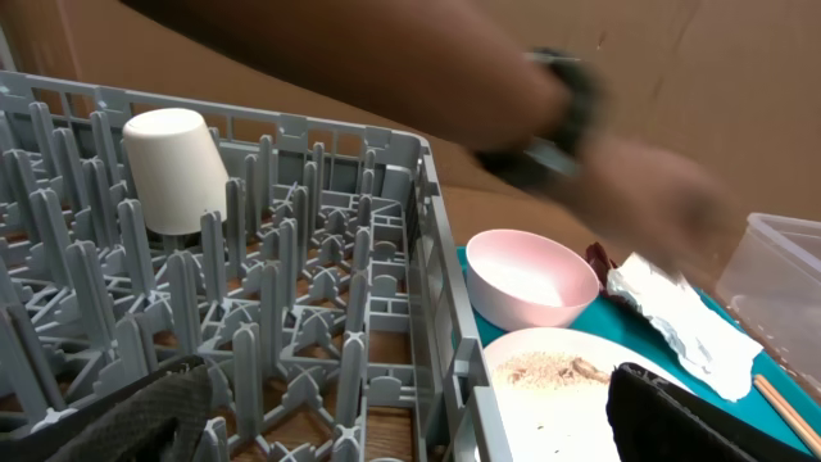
If someone looks at a mirrored copy of this photo, which side, left or right, should they search for the teal tray seen at (603, 321)?
left
Which side of the white cup is its far side from the gripper, right or left, as the camera sees it?
left
